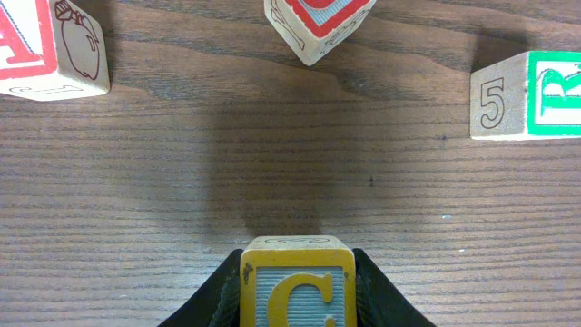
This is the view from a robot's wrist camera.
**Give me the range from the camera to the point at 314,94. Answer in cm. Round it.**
13

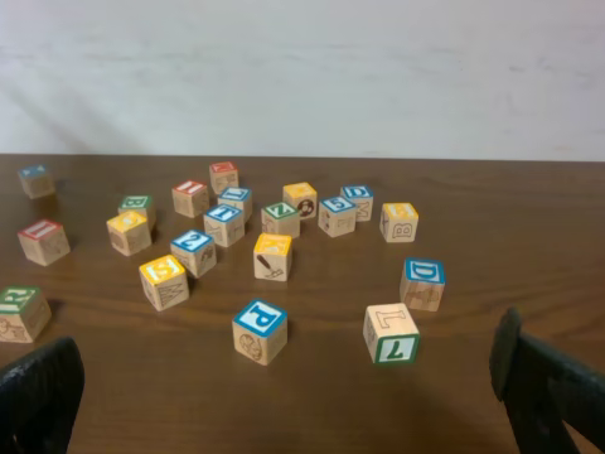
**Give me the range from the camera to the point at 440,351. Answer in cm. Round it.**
31

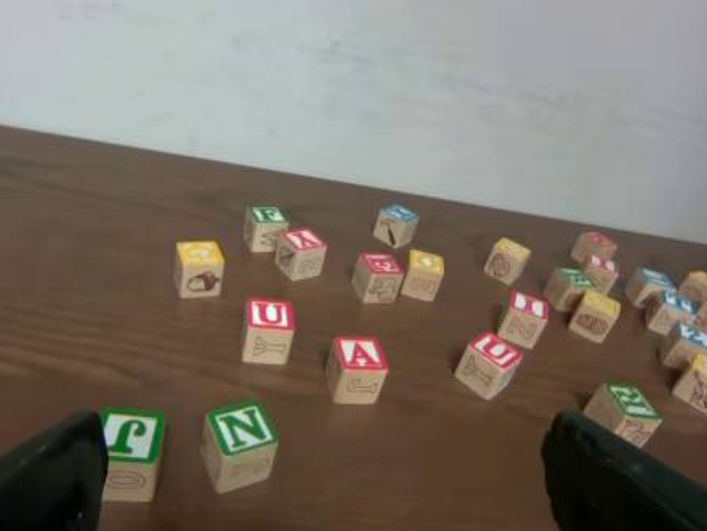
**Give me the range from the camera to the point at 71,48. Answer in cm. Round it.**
51

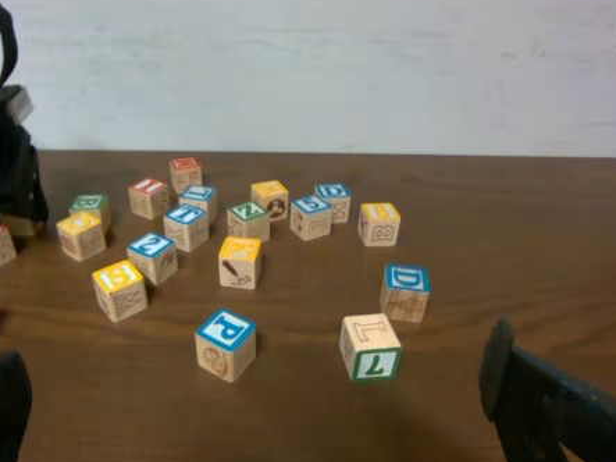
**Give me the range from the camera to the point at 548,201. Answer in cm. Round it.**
54

